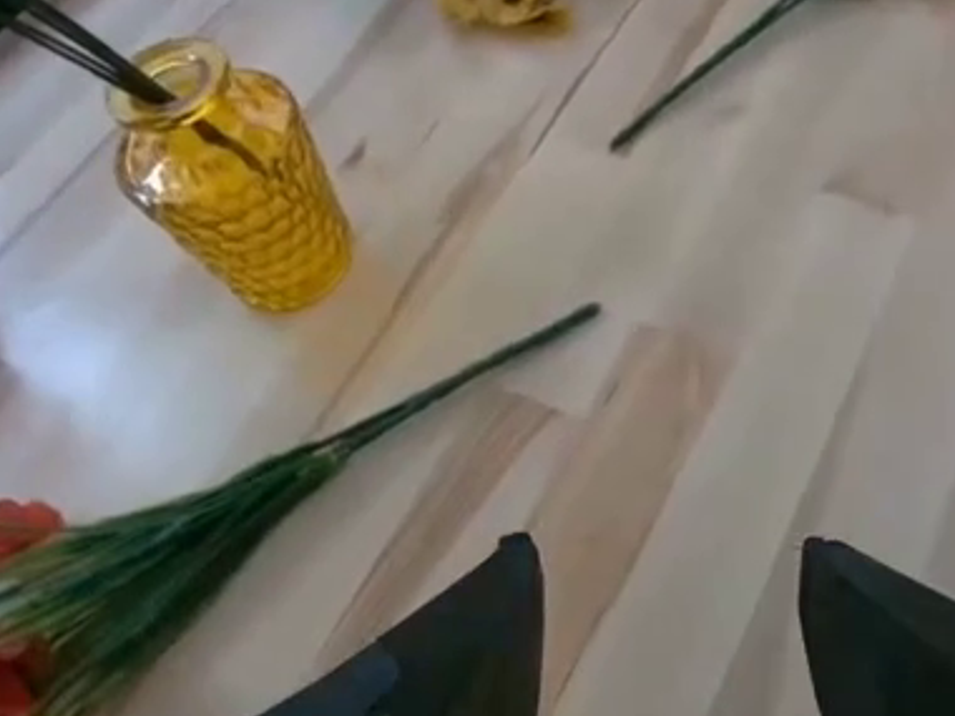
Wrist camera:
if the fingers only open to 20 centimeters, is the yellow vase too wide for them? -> No.
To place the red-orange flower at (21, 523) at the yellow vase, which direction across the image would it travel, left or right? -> Right.
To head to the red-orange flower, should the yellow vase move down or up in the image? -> Down.
